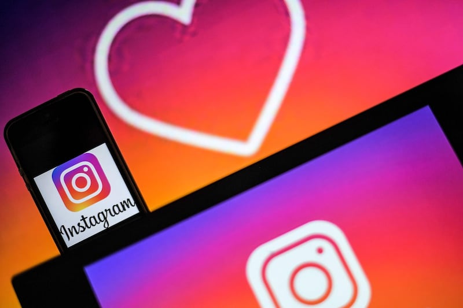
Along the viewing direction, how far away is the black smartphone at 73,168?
0.407 metres
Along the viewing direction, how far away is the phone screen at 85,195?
0.421 metres
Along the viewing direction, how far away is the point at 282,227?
0.290 metres
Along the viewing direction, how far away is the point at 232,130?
0.465 metres
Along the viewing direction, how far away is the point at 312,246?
0.290 metres
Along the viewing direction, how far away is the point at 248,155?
0.465 metres
